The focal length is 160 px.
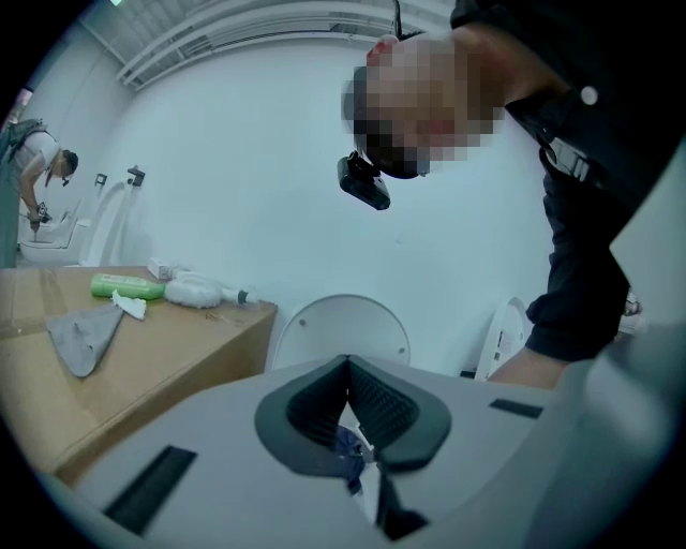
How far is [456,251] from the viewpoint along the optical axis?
2.033 feet

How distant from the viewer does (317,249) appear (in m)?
0.596

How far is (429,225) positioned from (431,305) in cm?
33.4

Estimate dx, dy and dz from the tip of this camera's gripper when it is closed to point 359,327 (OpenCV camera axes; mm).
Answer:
(36, 78, 283)

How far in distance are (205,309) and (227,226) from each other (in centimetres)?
37.2

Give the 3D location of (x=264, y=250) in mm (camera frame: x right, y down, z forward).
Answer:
(-303, -98, 589)

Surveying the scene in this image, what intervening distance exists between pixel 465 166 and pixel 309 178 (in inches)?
30.37

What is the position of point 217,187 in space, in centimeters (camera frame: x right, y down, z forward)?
(-56.8, -40.2, 57.1)

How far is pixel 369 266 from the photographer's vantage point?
607mm

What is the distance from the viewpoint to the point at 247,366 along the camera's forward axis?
0.402m

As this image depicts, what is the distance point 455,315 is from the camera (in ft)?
2.082

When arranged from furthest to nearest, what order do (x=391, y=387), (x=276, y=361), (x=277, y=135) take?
(x=277, y=135) → (x=276, y=361) → (x=391, y=387)

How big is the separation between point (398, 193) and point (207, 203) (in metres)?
0.842

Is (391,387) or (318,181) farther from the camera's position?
(318,181)

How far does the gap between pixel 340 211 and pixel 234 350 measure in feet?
1.835

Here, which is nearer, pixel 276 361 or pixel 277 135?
pixel 276 361

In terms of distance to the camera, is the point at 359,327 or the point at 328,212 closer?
the point at 359,327

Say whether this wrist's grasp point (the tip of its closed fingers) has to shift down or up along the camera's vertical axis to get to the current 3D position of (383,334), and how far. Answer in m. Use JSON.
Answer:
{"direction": "down", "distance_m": 0.097}

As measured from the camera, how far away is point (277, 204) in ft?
1.915

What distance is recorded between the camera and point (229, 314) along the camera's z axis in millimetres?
414

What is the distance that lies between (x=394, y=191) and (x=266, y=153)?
0.581m

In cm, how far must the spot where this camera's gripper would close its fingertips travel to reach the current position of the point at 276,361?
35.2

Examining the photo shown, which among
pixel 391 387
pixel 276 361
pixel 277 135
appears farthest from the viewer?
pixel 277 135

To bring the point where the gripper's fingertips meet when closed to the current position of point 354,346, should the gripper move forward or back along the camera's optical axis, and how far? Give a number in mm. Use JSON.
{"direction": "forward", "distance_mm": 280}

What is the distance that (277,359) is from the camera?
1.198 feet

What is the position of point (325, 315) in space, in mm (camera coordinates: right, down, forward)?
(-42, 100, 390)

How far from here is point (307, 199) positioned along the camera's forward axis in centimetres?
58.7
